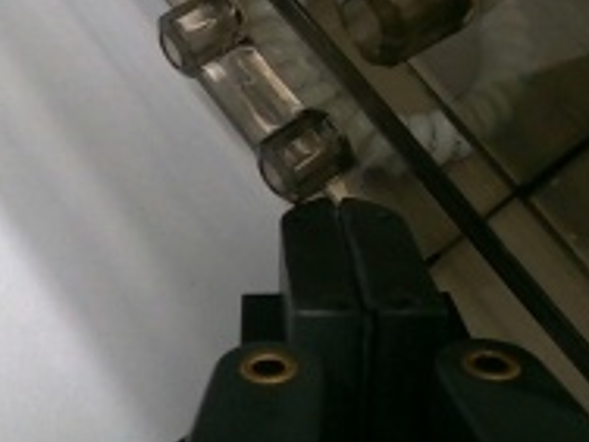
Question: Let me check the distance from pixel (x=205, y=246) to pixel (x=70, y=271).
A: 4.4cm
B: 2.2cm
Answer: B: 2.2cm

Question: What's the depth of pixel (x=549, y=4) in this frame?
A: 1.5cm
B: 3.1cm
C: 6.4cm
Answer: C: 6.4cm

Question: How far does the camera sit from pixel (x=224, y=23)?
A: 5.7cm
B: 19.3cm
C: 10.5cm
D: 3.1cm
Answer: C: 10.5cm

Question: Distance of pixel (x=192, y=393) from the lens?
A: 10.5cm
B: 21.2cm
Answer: A: 10.5cm

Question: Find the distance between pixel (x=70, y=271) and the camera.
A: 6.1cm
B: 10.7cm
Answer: B: 10.7cm

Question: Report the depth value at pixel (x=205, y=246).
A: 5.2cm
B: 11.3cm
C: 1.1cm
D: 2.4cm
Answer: B: 11.3cm

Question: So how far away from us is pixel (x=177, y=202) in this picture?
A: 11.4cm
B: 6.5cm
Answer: A: 11.4cm

